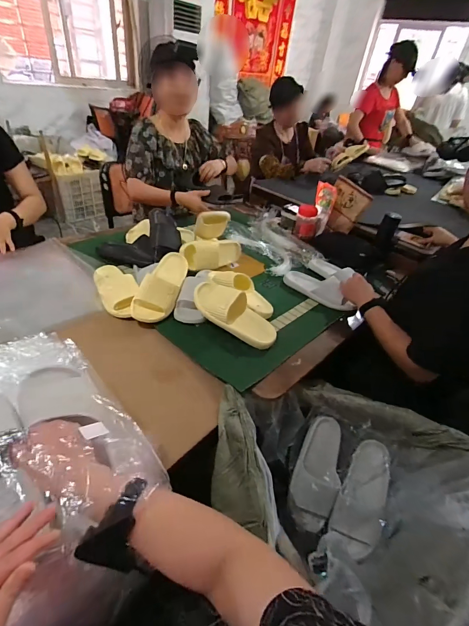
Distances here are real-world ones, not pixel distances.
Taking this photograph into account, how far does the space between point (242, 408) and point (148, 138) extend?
134.8 cm

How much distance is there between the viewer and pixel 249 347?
857 mm

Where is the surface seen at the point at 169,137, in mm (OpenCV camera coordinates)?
(-316, -852, 1540)

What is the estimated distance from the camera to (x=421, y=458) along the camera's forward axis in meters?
0.72

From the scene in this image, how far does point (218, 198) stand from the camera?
4.899ft

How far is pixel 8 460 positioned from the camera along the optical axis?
1.271 feet

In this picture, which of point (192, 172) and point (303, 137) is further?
point (303, 137)

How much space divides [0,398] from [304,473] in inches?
26.65

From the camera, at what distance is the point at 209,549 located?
0.35 m

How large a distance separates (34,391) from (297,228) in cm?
135.6

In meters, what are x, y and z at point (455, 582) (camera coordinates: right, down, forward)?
(0.311, 0.380, 0.447)

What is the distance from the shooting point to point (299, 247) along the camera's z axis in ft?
4.55

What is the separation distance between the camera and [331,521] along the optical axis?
0.78m

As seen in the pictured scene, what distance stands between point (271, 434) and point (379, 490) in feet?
0.95

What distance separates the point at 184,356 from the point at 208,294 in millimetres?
185

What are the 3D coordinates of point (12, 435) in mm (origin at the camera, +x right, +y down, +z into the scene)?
(-282, 156, 404)

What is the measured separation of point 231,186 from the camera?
2.65 meters

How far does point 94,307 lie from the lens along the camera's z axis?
897 mm

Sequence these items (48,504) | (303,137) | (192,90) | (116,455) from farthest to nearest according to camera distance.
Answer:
1. (303,137)
2. (192,90)
3. (116,455)
4. (48,504)

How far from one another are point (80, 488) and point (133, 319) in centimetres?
54.6

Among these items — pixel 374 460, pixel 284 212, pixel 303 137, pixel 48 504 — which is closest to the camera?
pixel 48 504

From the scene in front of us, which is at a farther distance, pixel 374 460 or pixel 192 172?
pixel 192 172

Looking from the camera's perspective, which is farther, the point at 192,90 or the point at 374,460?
the point at 192,90
